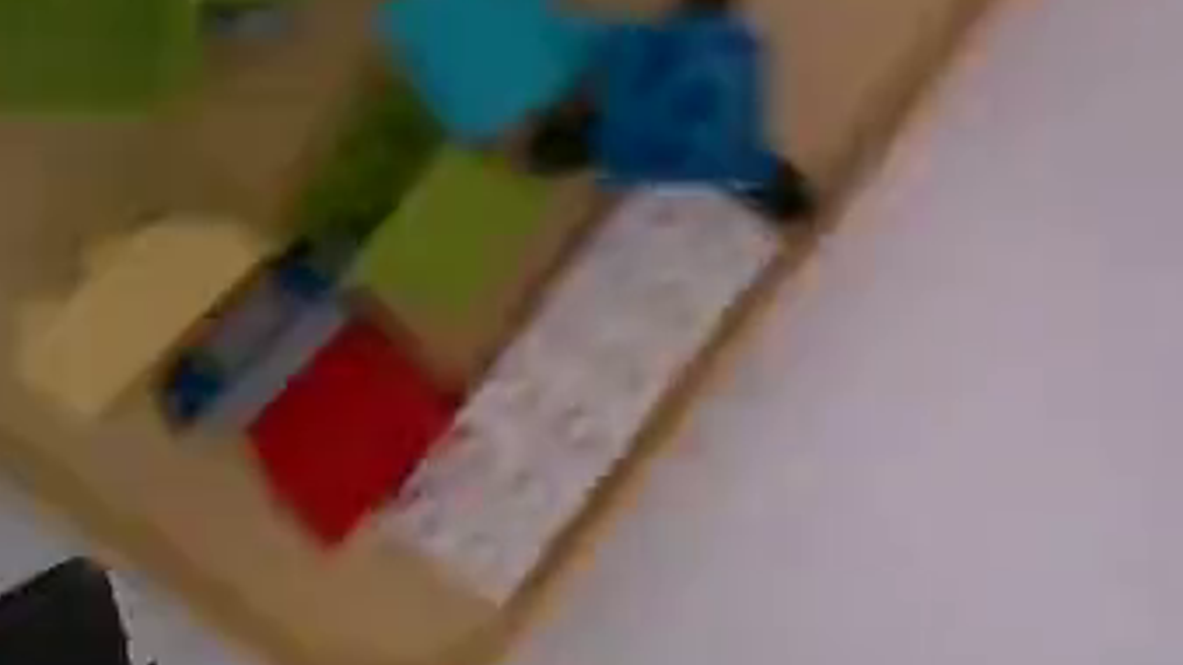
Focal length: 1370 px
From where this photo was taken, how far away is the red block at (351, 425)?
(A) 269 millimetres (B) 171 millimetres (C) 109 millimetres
A
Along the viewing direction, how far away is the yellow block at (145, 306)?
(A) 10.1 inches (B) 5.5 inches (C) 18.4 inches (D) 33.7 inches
A
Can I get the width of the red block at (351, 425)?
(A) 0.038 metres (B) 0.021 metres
A
